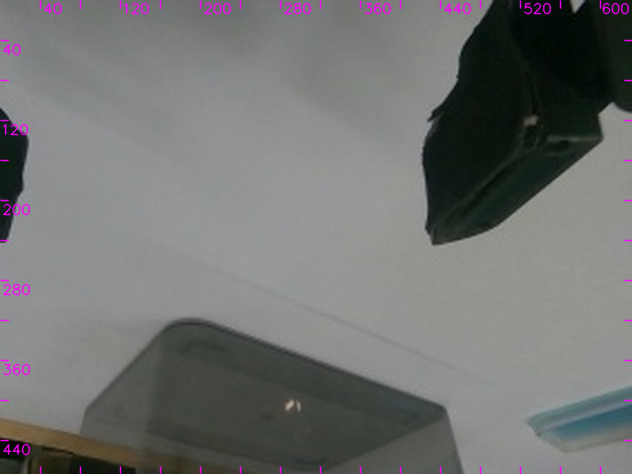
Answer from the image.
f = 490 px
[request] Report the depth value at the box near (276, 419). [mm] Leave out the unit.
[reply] 252
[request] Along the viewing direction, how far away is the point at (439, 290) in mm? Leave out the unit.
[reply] 255
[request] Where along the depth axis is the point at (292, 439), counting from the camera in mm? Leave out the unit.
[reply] 251
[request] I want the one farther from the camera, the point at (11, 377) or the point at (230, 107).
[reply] point at (11, 377)
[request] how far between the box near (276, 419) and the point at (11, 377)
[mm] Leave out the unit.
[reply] 183
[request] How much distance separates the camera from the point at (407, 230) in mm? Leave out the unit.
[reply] 221
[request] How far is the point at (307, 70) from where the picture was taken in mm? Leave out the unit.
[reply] 162
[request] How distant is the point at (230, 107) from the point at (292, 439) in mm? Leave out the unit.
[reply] 173
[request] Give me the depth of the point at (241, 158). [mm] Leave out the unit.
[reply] 186
